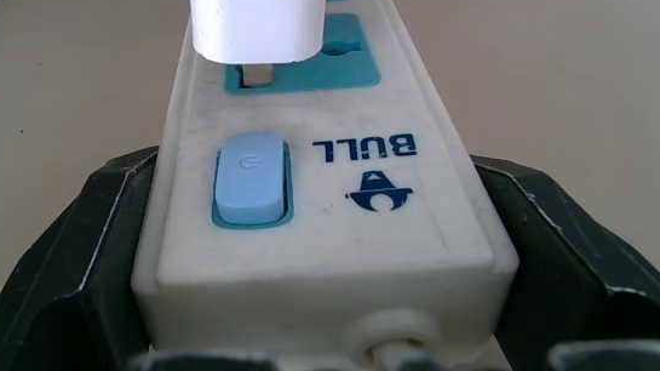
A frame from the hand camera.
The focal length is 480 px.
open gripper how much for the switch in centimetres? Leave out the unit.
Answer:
1.1
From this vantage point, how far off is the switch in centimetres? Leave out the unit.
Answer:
7.2
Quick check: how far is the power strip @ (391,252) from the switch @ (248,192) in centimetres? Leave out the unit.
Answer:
2.2
